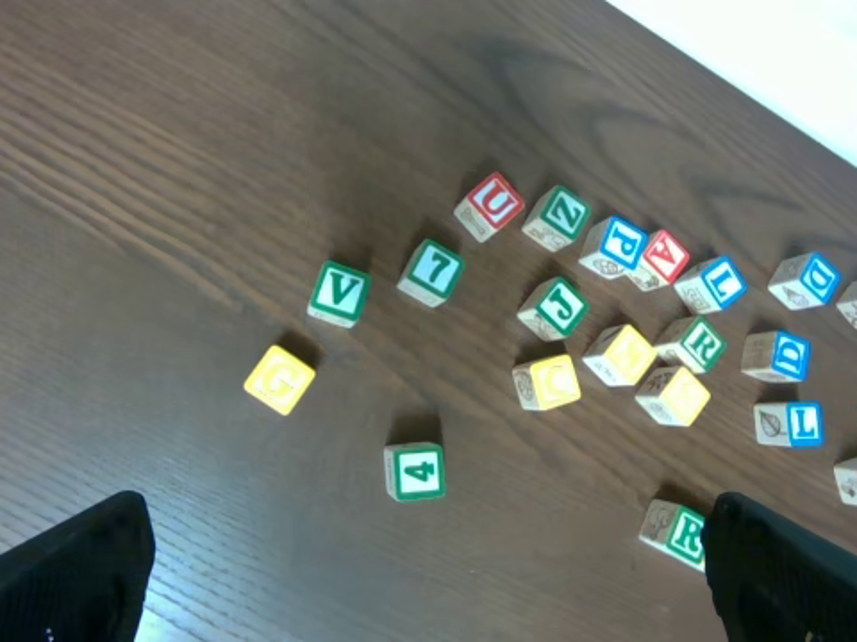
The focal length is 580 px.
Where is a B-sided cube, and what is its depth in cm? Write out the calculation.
Location: (620, 355)
Endpoints: (599, 377), (641, 336)
Size in the image = √((641 − 599)² + (377 − 336)²) = 59 px
Actual size ≈ 4.0 cm
Depth = focal length × actual size / size in the image = 580 × 4.0 / 59 = 39.3 cm
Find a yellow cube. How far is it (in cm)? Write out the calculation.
Location: (279, 382)
Endpoints: (258, 365), (302, 395)
Size in the image = √((302 − 258)² + (395 − 365)²) = 53 px
Actual size ≈ 3.0 cm
Depth = focal length × actual size / size in the image = 580 × 3.0 / 53 = 32.8 cm
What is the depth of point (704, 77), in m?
0.473
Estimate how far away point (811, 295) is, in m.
0.434
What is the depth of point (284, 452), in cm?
35.6
